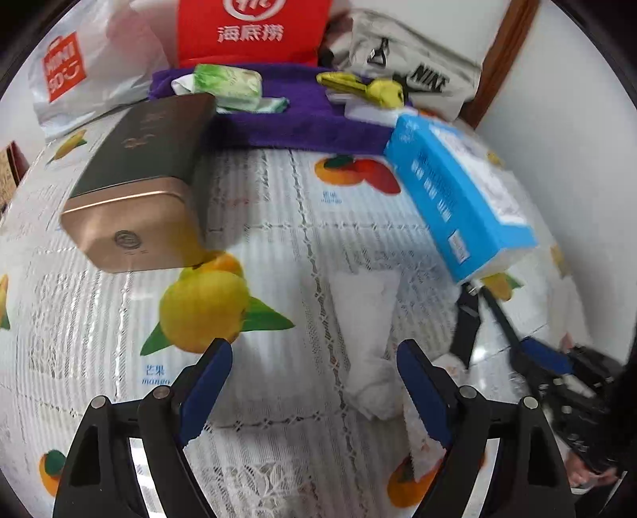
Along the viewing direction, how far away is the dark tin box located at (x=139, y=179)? Roughly 84 millimeters.
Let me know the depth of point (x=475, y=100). Roughly 449 millimeters.
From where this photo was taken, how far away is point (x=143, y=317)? Roughly 115 millimeters.
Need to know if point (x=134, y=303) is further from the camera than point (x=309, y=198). No.
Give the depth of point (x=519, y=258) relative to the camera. Roughly 162 millimeters.
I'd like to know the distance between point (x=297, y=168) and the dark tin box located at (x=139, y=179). Roughly 136 millimeters.
